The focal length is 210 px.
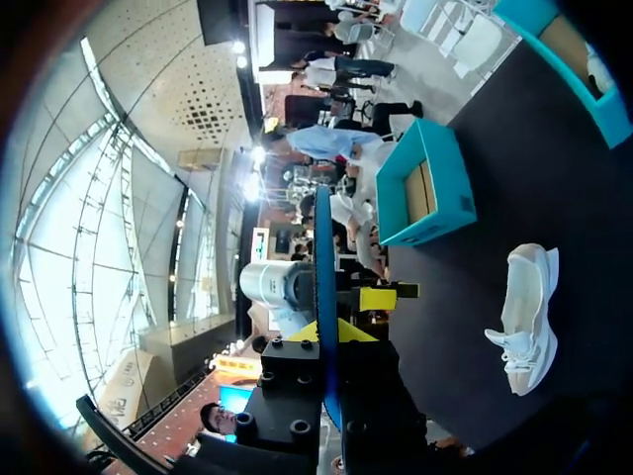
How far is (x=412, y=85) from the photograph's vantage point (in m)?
1.897

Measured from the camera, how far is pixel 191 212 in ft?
17.593

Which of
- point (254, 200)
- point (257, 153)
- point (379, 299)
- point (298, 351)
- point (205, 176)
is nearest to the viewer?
point (298, 351)

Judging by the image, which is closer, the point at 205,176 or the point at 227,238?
the point at 205,176

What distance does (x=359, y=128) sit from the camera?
5.385 feet

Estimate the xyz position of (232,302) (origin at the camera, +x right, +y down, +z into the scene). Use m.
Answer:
(-3.557, 2.134, 6.758)

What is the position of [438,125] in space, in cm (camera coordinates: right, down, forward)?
(31.8, -34.9, 48.3)

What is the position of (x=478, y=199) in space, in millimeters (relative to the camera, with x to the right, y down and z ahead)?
(378, -113, 430)

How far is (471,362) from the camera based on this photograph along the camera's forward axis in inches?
15.19

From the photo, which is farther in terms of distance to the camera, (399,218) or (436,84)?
(436,84)

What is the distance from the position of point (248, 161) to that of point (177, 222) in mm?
3099

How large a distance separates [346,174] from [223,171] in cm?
412.6

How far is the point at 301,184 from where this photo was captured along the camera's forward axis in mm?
4857

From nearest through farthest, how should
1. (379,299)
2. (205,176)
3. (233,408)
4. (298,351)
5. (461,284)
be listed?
(298,351), (379,299), (461,284), (233,408), (205,176)

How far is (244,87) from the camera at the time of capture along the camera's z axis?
4732mm

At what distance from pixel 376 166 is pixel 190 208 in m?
6.139

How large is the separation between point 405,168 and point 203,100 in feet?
21.749

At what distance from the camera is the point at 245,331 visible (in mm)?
6613

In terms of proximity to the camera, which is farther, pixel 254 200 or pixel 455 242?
pixel 254 200

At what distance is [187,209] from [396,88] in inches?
242.63

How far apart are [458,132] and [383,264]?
2.111m

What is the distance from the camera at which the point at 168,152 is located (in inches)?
178.14

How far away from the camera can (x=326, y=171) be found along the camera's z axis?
4921 millimetres
